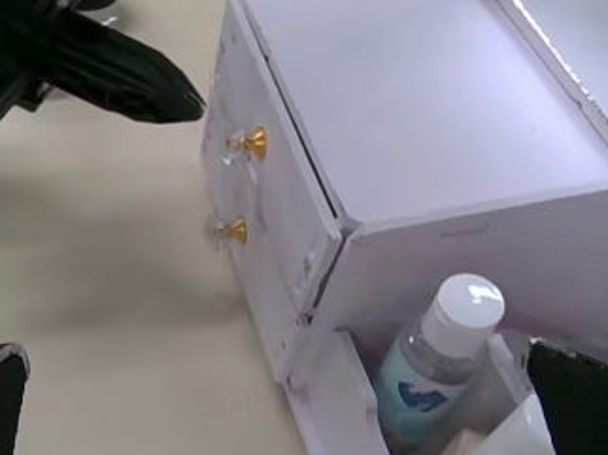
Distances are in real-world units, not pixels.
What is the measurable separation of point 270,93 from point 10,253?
159 millimetres

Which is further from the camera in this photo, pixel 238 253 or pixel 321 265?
pixel 238 253

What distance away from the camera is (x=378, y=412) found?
29.7 centimetres

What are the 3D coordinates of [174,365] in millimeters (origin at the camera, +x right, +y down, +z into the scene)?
(-61, 65, 346)

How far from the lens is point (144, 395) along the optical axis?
33.1 centimetres

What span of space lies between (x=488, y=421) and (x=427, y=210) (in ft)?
0.26

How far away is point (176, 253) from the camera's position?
1.276ft

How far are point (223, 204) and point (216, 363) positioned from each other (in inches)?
3.35

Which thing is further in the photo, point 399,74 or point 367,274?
point 399,74

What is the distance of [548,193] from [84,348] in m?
0.21

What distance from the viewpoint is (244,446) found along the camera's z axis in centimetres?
32.8

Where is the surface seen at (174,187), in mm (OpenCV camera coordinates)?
(-73, -22, 419)

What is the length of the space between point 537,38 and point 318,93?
0.385 ft

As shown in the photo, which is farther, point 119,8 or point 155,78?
point 119,8

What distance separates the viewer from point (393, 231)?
0.867 feet

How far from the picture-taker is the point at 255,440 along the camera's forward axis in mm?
331

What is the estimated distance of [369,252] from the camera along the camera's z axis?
0.884ft

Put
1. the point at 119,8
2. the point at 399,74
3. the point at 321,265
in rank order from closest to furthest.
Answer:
1. the point at 321,265
2. the point at 399,74
3. the point at 119,8

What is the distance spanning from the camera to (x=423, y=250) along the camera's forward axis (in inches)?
10.99

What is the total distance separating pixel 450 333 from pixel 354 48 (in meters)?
0.14

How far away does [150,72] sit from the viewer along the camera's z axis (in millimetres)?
318

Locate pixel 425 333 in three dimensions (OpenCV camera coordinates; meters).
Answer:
(0.043, 0.038, 0.270)

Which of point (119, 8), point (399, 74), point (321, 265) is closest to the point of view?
point (321, 265)
